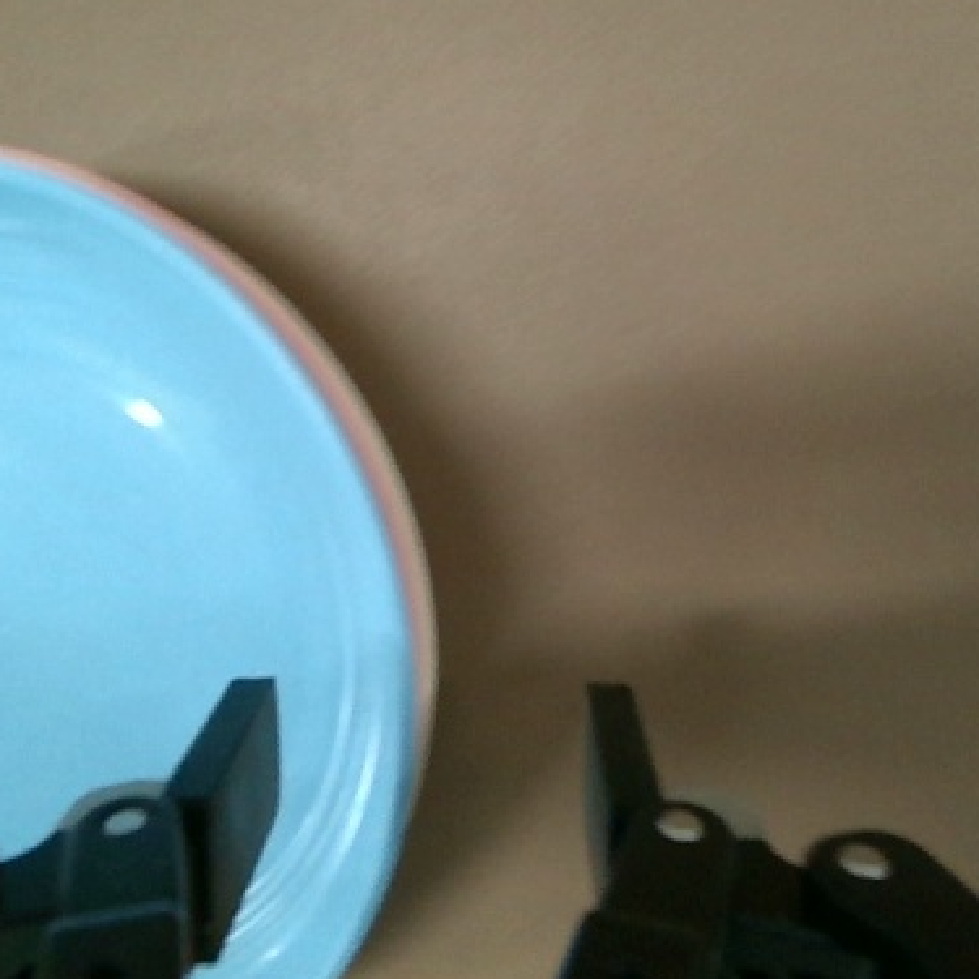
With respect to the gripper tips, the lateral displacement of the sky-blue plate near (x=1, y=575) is 106 millimeters to the left.
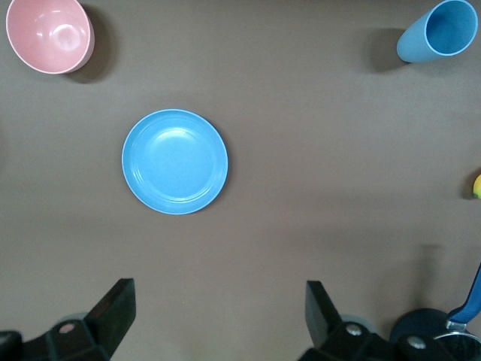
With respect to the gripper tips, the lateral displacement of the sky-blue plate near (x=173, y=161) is 117 millimeters to the left.
